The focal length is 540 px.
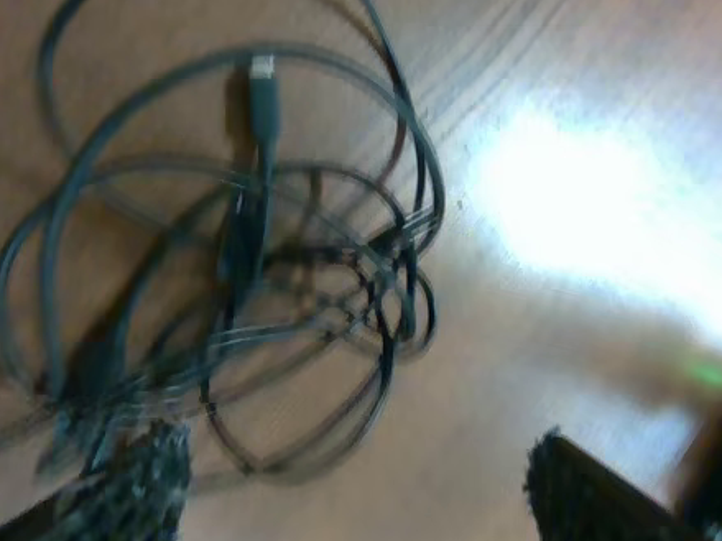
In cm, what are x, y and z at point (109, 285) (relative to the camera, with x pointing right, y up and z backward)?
(-9.3, -0.5, -19.8)

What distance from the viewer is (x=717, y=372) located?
0.358m

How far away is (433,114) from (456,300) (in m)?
0.089

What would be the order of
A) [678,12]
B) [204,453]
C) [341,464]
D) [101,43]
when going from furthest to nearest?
[678,12] > [341,464] > [204,453] > [101,43]

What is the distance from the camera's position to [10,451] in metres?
0.194

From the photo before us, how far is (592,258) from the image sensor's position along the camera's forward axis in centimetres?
29.3

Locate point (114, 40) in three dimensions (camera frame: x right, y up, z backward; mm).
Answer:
(-86, 80, -186)

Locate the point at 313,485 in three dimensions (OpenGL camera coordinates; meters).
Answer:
(-0.022, -0.099, -0.246)

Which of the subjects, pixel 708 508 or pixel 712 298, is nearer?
pixel 712 298

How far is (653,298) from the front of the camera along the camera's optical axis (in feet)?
1.046

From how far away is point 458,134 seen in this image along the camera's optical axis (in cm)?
24.7

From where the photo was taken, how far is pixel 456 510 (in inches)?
11.16

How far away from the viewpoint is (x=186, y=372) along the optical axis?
0.215m

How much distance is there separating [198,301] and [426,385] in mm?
118

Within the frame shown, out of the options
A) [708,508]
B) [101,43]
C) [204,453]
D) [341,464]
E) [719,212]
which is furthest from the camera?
[708,508]

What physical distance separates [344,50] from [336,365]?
0.135 metres

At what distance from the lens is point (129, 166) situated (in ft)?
0.638

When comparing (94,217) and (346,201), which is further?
(346,201)

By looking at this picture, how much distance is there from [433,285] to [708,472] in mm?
280

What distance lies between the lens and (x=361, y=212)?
0.234m

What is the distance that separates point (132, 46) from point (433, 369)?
18.8 centimetres

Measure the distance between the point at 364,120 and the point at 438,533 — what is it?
0.214 metres

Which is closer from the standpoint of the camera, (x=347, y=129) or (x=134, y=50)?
(x=134, y=50)
